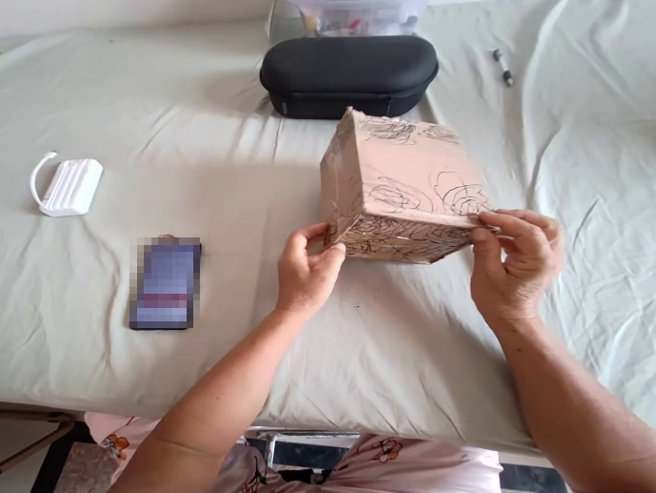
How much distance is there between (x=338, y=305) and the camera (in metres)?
0.373

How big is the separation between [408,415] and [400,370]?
5.6 centimetres

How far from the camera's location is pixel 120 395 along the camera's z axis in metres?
0.295

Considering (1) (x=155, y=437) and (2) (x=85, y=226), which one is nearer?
(1) (x=155, y=437)

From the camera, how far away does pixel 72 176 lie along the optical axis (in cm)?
47.5

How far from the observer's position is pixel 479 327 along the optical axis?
364 millimetres

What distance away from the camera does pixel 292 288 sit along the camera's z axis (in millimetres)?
308

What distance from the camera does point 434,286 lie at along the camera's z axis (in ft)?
1.297

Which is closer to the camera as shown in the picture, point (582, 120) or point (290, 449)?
point (582, 120)

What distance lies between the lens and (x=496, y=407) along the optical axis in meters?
0.311

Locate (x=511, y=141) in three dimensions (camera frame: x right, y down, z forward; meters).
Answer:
(0.284, -0.216, 0.553)

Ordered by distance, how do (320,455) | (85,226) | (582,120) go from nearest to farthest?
(85,226)
(582,120)
(320,455)

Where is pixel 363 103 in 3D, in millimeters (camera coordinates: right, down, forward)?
(52, -302, 536)

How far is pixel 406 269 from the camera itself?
40.6 centimetres

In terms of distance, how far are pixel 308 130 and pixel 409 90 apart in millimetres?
176

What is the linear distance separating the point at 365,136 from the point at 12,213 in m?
0.601

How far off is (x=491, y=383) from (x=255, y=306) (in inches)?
11.07

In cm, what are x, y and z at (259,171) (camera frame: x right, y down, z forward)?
(-12.0, -16.7, 51.9)

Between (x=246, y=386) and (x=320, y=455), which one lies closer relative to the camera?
(x=246, y=386)

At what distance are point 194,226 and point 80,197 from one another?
8.63 inches

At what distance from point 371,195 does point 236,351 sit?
23.8 centimetres

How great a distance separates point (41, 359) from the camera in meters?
0.316

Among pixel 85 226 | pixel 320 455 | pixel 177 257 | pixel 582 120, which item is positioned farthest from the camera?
pixel 320 455
